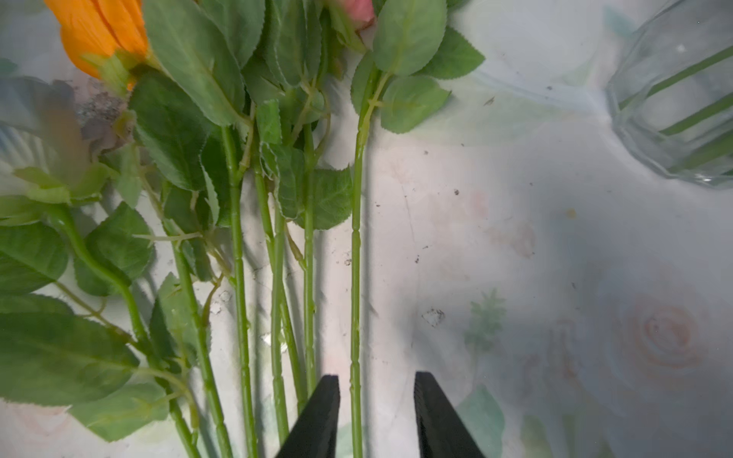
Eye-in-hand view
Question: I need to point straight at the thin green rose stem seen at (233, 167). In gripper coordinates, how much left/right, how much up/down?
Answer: left by 7.5 centimetres, up by 5.7 centimetres

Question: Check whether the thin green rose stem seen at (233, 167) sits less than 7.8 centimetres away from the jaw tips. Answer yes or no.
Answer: no

